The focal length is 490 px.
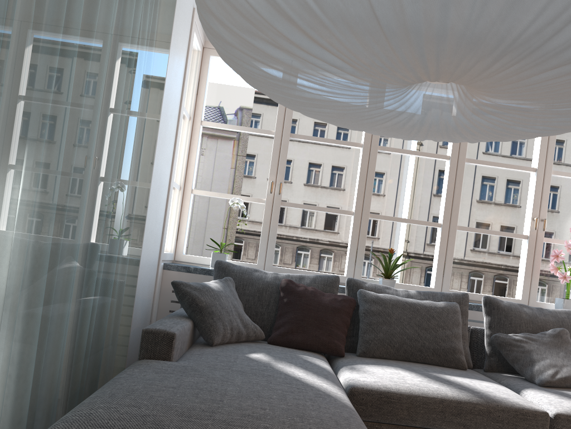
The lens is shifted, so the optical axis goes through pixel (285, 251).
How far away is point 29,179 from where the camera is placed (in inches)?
57.0

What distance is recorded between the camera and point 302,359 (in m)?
2.57

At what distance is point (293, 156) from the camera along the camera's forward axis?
197 feet

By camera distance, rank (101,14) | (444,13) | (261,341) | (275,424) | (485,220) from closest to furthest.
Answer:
(444,13) → (275,424) → (101,14) → (261,341) → (485,220)

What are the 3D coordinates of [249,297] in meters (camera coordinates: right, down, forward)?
(-0.22, 0.28, 3.05)

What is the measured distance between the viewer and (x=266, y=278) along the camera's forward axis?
3153 millimetres

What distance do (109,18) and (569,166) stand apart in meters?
53.7

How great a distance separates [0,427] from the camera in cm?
147

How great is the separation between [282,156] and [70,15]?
232cm

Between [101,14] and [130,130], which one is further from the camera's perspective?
[130,130]

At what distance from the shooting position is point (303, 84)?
146 centimetres

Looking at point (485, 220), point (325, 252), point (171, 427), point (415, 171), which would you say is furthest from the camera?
point (325, 252)

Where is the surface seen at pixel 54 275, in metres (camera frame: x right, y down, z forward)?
(-0.80, 0.08, 1.71)

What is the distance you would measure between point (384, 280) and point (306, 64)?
245 cm

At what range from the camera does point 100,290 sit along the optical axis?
2190 millimetres

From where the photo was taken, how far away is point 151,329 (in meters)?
2.20

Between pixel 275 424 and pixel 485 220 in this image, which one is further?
pixel 485 220

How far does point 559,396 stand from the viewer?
2.53 metres

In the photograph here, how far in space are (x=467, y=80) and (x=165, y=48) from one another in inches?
78.2

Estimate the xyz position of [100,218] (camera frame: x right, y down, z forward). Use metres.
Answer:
(-0.78, -0.14, 2.08)

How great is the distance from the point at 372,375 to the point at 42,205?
1.67 meters

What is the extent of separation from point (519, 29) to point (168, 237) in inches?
665

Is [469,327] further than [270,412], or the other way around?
[469,327]
